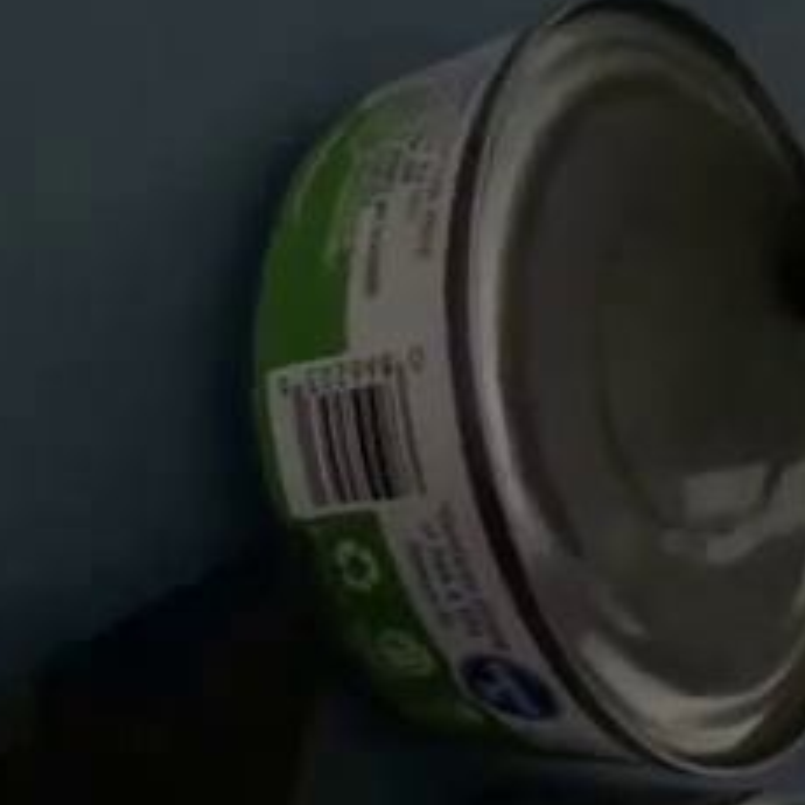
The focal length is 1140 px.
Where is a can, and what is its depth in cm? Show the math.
Location: (575, 449)
Endpoints: (472, 55), (659, 765)
Size in the image = √((659 - 472)² + (765 - 55)²) = 734 px
True size ≈ 7.6 cm
Distance = focal length × true size / size in the image = 1140 × 7.6 / 734 = 11.8 cm
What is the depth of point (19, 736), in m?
0.07
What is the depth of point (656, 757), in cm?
11.5
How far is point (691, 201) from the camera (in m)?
0.14
